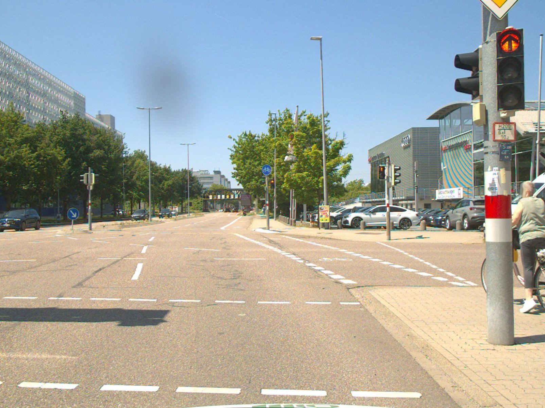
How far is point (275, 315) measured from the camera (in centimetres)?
750

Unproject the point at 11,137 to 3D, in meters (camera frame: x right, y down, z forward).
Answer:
(-26.75, -6.47, 56.02)

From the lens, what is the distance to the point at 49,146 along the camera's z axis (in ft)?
249

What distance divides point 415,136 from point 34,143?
4936 centimetres

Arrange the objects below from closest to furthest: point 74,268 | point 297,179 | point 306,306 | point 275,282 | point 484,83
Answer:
point 484,83
point 306,306
point 275,282
point 74,268
point 297,179

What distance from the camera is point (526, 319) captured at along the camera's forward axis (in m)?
7.17

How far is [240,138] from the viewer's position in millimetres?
67158

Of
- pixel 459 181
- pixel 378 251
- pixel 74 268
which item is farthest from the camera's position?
pixel 459 181

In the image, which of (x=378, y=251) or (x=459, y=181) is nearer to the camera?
(x=378, y=251)

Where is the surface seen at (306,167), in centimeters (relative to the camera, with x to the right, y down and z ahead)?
(211, -220, 3433)

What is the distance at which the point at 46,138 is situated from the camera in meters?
75.7

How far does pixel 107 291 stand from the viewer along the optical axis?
30.1 ft

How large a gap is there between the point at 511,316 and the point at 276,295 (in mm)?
3599

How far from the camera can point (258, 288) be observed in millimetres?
9680

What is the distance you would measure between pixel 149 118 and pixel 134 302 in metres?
44.5

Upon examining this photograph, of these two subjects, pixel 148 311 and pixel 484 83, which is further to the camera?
pixel 148 311

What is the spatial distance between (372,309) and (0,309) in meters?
5.28

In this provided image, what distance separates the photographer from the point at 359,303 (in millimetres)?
8407

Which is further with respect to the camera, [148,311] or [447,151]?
[447,151]

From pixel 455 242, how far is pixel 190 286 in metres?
13.7

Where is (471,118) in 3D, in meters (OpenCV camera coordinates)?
(19.80, -8.15, 54.92)

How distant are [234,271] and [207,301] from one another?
3.66 meters

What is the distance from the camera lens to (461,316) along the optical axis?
741 cm
